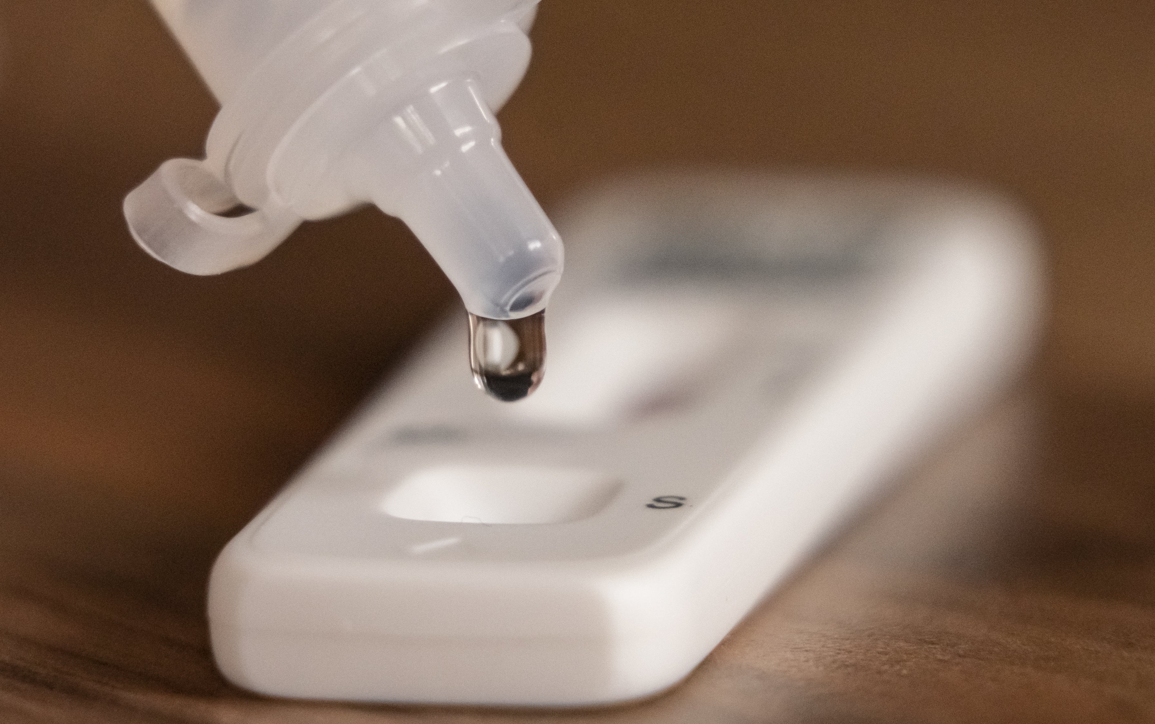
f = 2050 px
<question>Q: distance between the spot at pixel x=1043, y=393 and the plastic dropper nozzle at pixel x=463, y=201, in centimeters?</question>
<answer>5 centimeters</answer>
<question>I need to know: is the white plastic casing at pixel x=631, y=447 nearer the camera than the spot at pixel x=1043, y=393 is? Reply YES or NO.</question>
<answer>YES</answer>
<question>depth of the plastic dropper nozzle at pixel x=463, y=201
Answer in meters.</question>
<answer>0.09 meters</answer>
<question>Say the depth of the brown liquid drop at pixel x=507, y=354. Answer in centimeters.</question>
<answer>9 centimeters</answer>
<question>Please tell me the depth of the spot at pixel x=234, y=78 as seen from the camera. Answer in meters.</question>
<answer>0.09 meters</answer>
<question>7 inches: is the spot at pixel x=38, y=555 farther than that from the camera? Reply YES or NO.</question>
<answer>NO</answer>
